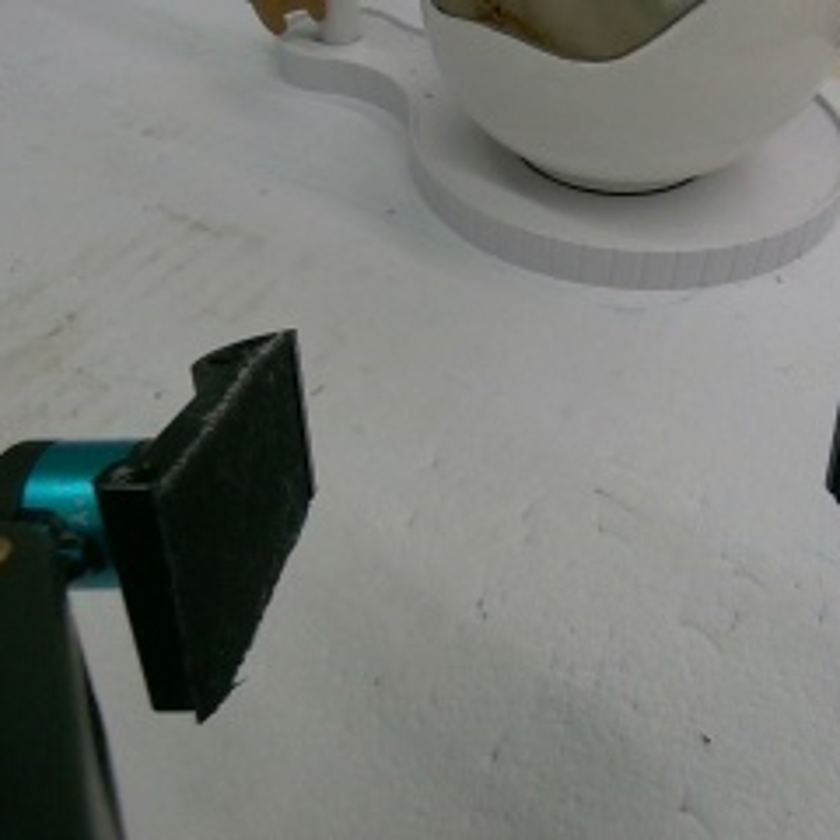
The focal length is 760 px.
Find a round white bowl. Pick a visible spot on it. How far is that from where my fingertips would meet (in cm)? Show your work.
Where the fingertips would meet: pixel (569, 478), depth ≈ 11.2 cm
Round white bowl: pixel (635, 78), depth ≈ 20.3 cm
Forward = object depth - fingertip depth = 20.3 - 11.2 = 9.1 cm
Right of the fingertips ≈ 2.5 cm
Down from the fingertips ≈ -10.0 cm
Straight-line distance = sqrt(forward^2 + right^2 + down^2) = sqrt(9.1^2 + 2.5^2 + (-10.0)^2) = 13.7 cm
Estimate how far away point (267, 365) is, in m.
0.102
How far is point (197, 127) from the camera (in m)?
0.309
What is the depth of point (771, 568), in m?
0.181
